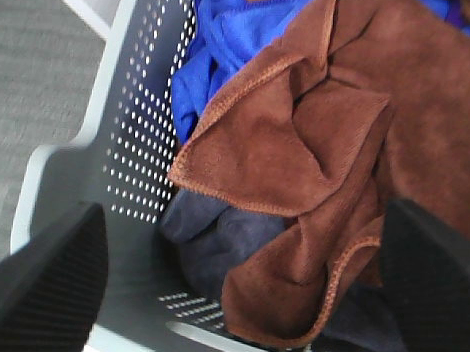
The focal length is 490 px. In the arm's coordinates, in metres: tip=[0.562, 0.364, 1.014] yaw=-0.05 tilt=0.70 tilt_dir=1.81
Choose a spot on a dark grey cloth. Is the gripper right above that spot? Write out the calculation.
Dark grey cloth: at (215, 239)
Spot straight below the gripper: (303, 252)
Gap right in the picture ≈ -0.066 m
Gap up in the picture ≈ 0.010 m
Picture right, in the arm's axes = (cos(yaw), sin(yaw)) = (cos(-0.05), sin(-0.05)) = (0.999, -0.050)
Picture up, in the arm's axes = (-sin(yaw), cos(yaw)) = (0.050, 0.999)
Move = gap right × picture right + gap up × picture up = -0.066 × (0.999, -0.050) + 0.010 × (0.050, 0.999) = (-0.065, 0.013) m
New position = tip + move = (0.562, 0.364) + (-0.065, 0.013) = (0.497, 0.377) m
Distance to move = √((-0.065)² + 0.013²) = 0.066 m
Lined up (within 0.02 m)? 0.066 ≥ 0.02, so no
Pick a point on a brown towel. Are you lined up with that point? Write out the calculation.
Brown towel: at (344, 130)
Spot straight below the gripper: (303, 252)
Gap right in the picture ≈ 0.025 m
Gap up in the picture ≈ 0.068 m
Picture right, in the arm's axes = (cos(yaw), sin(yaw)) = (cos(-0.05), sin(-0.05)) = (0.999, -0.050)
Picture up, in the arm's axes = (-sin(yaw), cos(yaw)) = (0.050, 0.999)
Move = gap right × picture right + gap up × picture up = 0.025 × (0.999, -0.050) + 0.068 × (0.050, 0.999) = (0.028, 0.067) m
New position = tip + move = (0.562, 0.364) + (0.028, 0.067) = (0.590, 0.431) m
Distance to move = √(0.028² + 0.067²) = 0.073 m
Lined up (within 0.02 m)? 0.073 ≥ 0.02, so no
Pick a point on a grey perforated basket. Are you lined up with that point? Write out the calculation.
Grey perforated basket: at (139, 119)
Spot straight below the gripper: (303, 252)
Gap right in the picture ≈ -0.113 m
Gap up in the picture ≈ 0.087 m
Picture right, in the arm's axes = (cos(yaw), sin(yaw)) = (cos(-0.05), sin(-0.05)) = (0.999, -0.050)
Picture up, in the arm's axes = (-sin(yaw), cos(yaw)) = (0.050, 0.999)
Move = gap right × picture right + gap up × picture up = -0.113 × (0.999, -0.050) + 0.087 × (0.050, 0.999) = (-0.109, 0.093) m
New position = tip + move = (0.562, 0.364) + (-0.109, 0.093) = (0.453, 0.457) m
Distance to move = √((-0.109)² + 0.093²) = 0.143 m
Lined up (within 0.02 m)? 0.143 ≥ 0.02, so no
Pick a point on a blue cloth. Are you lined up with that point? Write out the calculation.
Blue cloth: at (225, 29)
Spot straight below the gripper: (303, 252)
Gap right in the picture ≈ -0.058 m
Gap up in the picture ≈ 0.160 m
Picture right, in the arm's axes = (cos(yaw), sin(yaw)) = (cos(-0.05), sin(-0.05)) = (0.999, -0.050)
Picture up, in the arm's axes = (-sin(yaw), cos(yaw)) = (0.050, 0.999)
Move = gap right × picture right + gap up × picture up = -0.058 × (0.999, -0.050) + 0.160 × (0.050, 0.999) = (-0.050, 0.163) m
New position = tip + move = (0.562, 0.364) + (-0.050, 0.163) = (0.512, 0.527) m
Distance to move = √((-0.050)² + 0.163²) = 0.170 m
Lined up (within 0.02 m)? 0.170 ≥ 0.02, so no
